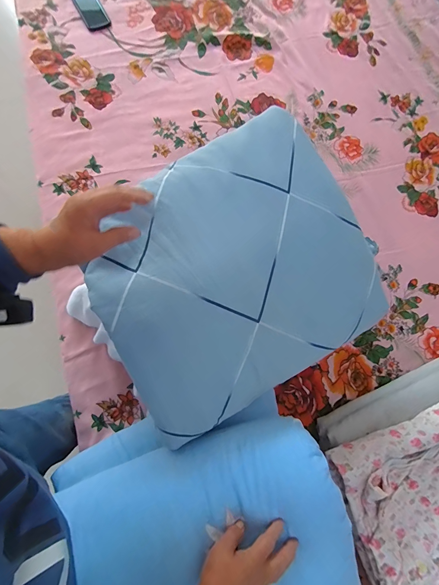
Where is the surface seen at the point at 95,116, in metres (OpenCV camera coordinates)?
(-0.369, -0.525, 0.881)

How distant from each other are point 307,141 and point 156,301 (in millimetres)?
402

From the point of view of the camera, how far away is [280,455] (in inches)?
18.86

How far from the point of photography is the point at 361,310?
0.542 m

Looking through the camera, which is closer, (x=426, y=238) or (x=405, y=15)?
(x=426, y=238)

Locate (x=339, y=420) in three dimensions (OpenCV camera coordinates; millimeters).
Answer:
(279, 298, 687)

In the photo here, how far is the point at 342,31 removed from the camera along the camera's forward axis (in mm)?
1020

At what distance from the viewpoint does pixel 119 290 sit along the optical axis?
44.7 cm

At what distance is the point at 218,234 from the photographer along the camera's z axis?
0.462 meters

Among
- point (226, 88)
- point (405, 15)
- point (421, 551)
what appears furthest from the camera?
point (405, 15)

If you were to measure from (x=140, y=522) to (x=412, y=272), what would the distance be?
86.8 cm

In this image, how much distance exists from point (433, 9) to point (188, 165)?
1268mm

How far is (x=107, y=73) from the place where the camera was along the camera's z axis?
92.3cm

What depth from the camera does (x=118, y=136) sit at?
0.867 m

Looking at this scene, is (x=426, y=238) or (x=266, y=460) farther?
(x=426, y=238)

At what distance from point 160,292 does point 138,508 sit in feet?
1.141

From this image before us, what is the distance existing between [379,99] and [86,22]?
0.980 metres

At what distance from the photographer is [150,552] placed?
17.19 inches

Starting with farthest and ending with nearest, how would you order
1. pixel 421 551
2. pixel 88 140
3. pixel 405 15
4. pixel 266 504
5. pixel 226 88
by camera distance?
pixel 405 15 → pixel 226 88 → pixel 88 140 → pixel 421 551 → pixel 266 504

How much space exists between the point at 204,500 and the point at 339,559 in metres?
0.246

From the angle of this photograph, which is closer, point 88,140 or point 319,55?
point 88,140

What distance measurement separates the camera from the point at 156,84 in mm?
932

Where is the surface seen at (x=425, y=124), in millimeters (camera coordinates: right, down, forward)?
(660, -539, 946)
